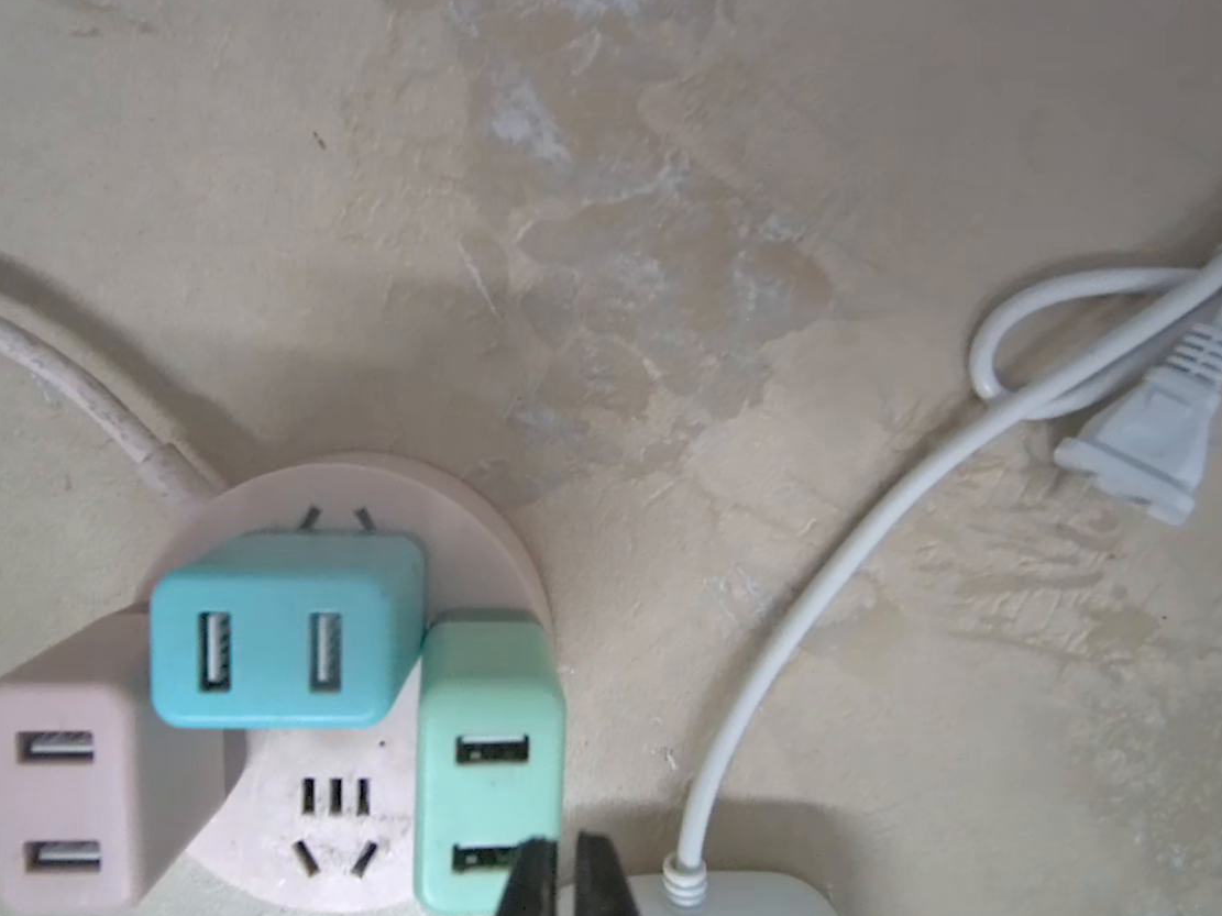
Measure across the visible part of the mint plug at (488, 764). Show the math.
Real size ≈ 2.5 cm
Edges: (417, 762), (563, 767)
Size in the image = sqrt((563 - 417)^2 + (767 - 762)^2) = 146 px
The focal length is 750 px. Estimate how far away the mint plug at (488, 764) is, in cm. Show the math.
Distance from the camera = focal length * real size / size in the image = 750 * 2.5 / 146 = 12.8 cm
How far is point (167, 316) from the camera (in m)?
0.19
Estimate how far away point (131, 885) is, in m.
0.13
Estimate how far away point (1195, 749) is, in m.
0.21
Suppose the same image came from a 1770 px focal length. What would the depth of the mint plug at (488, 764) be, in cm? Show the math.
Distance from the camera = focal length * real size / size in the image = 1770 * 2.5 / 146 = 30.3 cm
